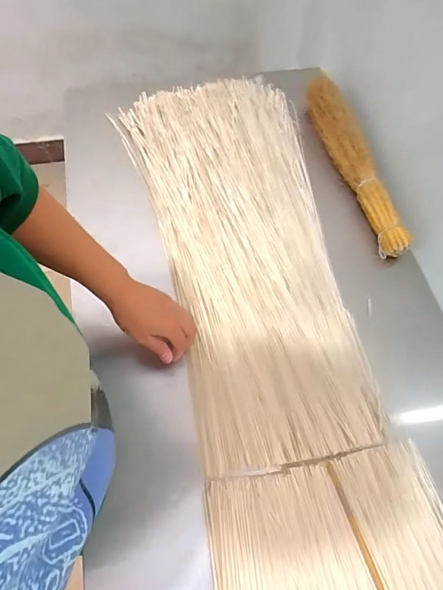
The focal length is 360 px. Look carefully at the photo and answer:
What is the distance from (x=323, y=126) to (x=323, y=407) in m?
0.545

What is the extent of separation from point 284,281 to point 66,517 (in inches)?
17.48

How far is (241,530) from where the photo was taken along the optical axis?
0.451m

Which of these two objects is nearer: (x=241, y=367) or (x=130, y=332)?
(x=130, y=332)

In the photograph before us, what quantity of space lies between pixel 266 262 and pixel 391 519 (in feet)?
1.296

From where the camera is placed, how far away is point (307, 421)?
1.649 ft

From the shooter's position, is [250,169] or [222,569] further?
[250,169]

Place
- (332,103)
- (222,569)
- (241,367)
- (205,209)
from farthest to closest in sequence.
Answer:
(332,103), (205,209), (241,367), (222,569)

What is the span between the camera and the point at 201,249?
1.969 ft

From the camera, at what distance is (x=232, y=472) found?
477 mm

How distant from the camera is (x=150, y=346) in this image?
47.8cm

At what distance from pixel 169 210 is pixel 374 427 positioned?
47.1 cm

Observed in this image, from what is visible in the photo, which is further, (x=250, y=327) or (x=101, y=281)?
(x=250, y=327)

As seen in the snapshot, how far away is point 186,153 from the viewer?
2.248 ft

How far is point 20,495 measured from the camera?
6.72 inches

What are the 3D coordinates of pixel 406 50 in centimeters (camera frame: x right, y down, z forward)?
(66.7, -87.9, 128.6)

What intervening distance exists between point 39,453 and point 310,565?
0.413 m

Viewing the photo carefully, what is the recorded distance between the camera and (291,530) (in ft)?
1.484

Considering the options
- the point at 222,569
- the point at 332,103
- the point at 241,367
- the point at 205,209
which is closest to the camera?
the point at 222,569

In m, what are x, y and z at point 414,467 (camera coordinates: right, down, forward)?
(0.264, 0.237, 0.490)

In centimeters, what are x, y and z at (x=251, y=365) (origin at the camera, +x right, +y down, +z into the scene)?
(4.4, 10.6, 53.9)

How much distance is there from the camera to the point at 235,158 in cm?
66.4

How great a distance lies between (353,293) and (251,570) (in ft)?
1.531
